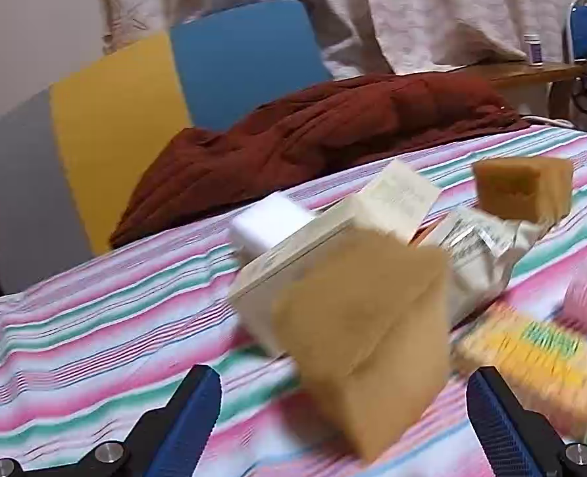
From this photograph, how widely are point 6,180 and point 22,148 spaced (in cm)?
10.4

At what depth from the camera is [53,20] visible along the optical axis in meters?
1.021

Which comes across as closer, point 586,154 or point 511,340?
point 511,340

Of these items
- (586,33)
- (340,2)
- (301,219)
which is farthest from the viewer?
(586,33)

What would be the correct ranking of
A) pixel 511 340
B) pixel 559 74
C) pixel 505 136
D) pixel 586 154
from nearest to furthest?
pixel 511 340 → pixel 586 154 → pixel 505 136 → pixel 559 74

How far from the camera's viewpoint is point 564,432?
5.48 inches

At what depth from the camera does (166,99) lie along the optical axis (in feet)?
3.175

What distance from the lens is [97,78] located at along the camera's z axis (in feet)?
3.105

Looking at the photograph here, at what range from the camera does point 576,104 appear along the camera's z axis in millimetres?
1294

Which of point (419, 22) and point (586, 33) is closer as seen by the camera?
point (419, 22)

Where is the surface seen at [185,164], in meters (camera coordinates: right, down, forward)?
(-0.141, -0.097, 0.510)

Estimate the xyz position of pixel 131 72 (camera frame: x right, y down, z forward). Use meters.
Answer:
(-0.437, -0.440, 0.953)

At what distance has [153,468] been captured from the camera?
0.069 meters

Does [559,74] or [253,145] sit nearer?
[253,145]

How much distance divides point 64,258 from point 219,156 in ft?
2.428

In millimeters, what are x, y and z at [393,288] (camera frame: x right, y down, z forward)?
(41, 21, 164)

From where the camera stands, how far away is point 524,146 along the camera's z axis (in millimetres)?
468

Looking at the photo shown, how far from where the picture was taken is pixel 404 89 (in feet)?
1.756

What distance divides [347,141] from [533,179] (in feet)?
0.994

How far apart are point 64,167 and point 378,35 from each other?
3.064 ft

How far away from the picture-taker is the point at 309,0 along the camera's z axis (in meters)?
1.013

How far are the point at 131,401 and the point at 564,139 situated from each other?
0.588 metres

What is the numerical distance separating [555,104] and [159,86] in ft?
3.705
